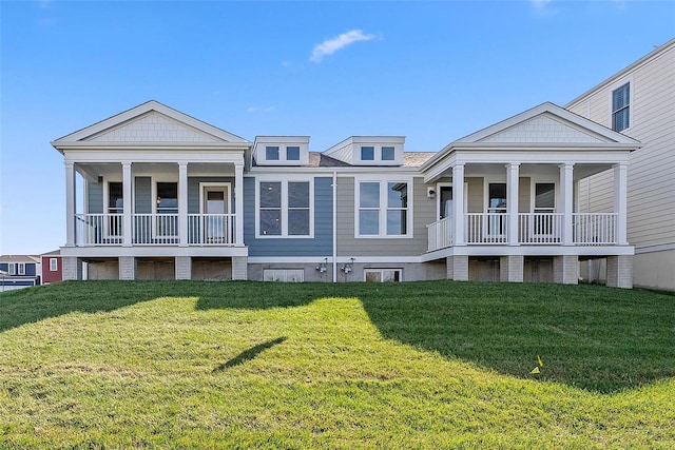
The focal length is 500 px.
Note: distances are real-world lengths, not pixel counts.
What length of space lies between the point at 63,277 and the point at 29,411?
798 centimetres

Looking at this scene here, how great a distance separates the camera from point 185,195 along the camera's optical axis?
12.0 metres

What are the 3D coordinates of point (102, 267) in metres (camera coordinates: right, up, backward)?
(-6.28, -1.13, -13.46)

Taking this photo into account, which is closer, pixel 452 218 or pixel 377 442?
pixel 377 442

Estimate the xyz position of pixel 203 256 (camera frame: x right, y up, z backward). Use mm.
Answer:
(-3200, -753, -11977)

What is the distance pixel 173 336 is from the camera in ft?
21.7

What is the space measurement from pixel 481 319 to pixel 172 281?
6.43 metres

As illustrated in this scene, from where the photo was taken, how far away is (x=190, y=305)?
27.2 feet

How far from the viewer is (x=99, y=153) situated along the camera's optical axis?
11875 millimetres

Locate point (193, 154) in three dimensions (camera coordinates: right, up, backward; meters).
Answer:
(-3.46, 1.70, -12.09)

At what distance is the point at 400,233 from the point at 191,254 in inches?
219

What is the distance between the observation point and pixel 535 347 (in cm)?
629

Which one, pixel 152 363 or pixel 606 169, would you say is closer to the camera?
pixel 152 363

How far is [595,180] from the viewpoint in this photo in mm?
15258

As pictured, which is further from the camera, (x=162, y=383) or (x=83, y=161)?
(x=83, y=161)

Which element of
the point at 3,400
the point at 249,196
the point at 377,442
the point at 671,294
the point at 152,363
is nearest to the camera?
the point at 377,442

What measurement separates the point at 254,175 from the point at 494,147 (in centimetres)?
620

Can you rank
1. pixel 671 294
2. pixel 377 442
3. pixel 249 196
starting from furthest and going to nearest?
pixel 249 196 → pixel 671 294 → pixel 377 442

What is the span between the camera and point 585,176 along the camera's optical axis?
14.0 metres

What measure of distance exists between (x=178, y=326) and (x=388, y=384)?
11.2 ft

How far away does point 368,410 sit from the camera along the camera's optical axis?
15.0 ft

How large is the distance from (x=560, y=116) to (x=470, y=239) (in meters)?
3.65

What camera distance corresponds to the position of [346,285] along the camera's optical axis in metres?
10.6
